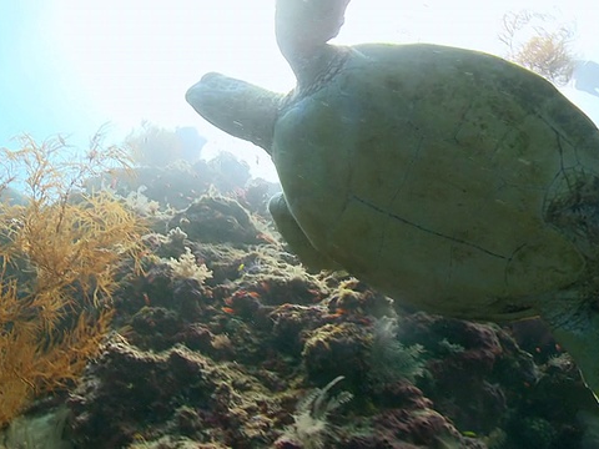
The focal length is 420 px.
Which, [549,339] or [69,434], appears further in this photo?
[549,339]

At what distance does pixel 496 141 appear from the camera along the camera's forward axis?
104 inches

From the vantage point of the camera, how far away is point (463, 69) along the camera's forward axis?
107 inches

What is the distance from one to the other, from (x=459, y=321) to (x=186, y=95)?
12.6 ft

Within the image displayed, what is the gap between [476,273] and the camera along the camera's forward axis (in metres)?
2.87

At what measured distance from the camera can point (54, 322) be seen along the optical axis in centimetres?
473

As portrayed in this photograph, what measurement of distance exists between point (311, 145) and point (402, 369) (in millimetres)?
2130

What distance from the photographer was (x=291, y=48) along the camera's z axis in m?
3.59

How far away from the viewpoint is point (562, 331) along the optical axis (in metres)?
2.95

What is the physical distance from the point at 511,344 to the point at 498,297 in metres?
2.01

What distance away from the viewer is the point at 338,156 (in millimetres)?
3045

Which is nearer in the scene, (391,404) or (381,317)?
(391,404)

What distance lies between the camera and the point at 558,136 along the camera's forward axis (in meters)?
2.63

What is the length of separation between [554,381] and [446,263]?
9.84ft

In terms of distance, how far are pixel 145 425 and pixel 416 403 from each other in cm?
210

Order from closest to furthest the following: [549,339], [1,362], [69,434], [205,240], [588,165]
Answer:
[588,165]
[69,434]
[1,362]
[549,339]
[205,240]

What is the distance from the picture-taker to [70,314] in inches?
191

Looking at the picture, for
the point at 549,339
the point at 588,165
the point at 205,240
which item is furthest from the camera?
the point at 205,240

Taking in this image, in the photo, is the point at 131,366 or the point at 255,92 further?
the point at 255,92

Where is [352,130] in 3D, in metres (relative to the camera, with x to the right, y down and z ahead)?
(0.39, -0.68, 2.98)

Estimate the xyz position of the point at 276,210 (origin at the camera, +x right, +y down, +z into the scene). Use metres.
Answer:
(-0.22, -0.14, 4.21)

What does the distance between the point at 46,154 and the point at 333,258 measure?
173 inches

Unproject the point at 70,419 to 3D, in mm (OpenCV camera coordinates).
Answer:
(-1745, 1499, 3355)
